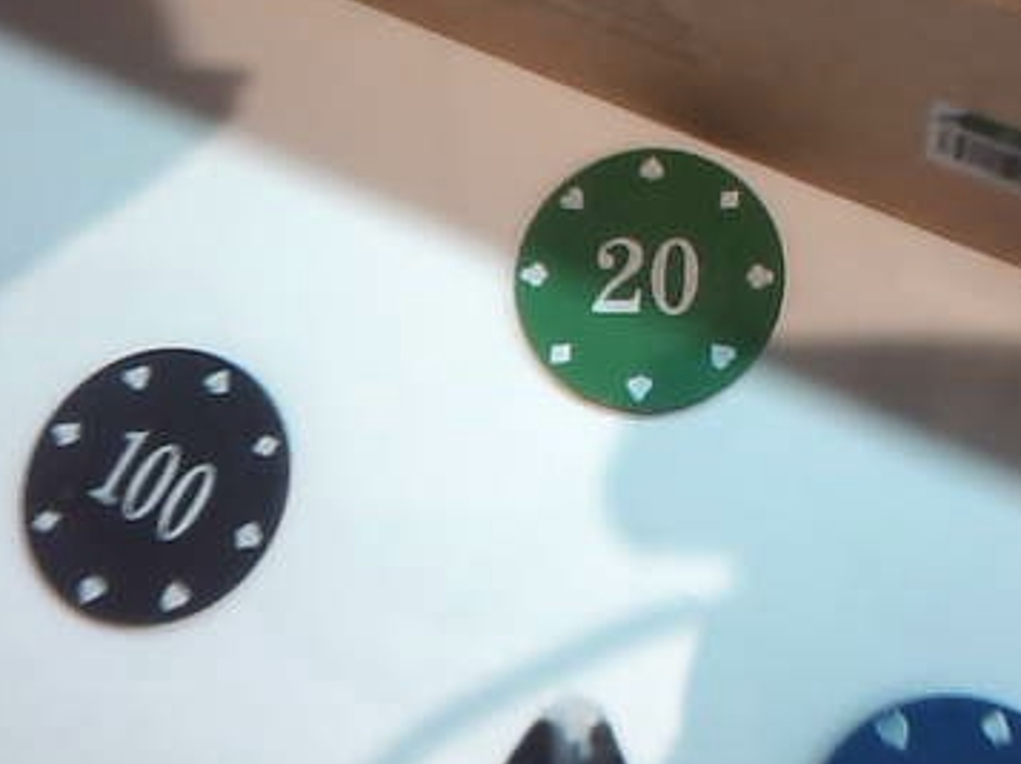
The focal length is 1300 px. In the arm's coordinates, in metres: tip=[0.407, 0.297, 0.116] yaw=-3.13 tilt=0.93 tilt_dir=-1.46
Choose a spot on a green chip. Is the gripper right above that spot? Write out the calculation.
Green chip: pixel (653, 253)
Where the gripper would land: (700, 726)
Offset right in the image ≈ -0.007 m
Offset up in the image ≈ 0.062 m
Image right, in the arm's axes = (cos(yaw), sin(yaw)) = (cos(-3.13), sin(-3.13)) = (-1.000, -0.012)
Image up, in the arm's axes = (-sin(yaw), cos(yaw)) = (0.012, -1.000)
Move = offset right × image right + offset up × image up = -0.007 × (-1.000, -0.012) + 0.062 × (0.012, -1.000) = (0.008, -0.062) m
Target = tip + move = (0.407, 0.297) + (0.008, -0.062) = (0.415, 0.235) m
Length of the move = √(0.008² + (-0.062)²) = 0.063 m
Lined up (within 0.02 m)? 0.063 ≥ 0.02, so no
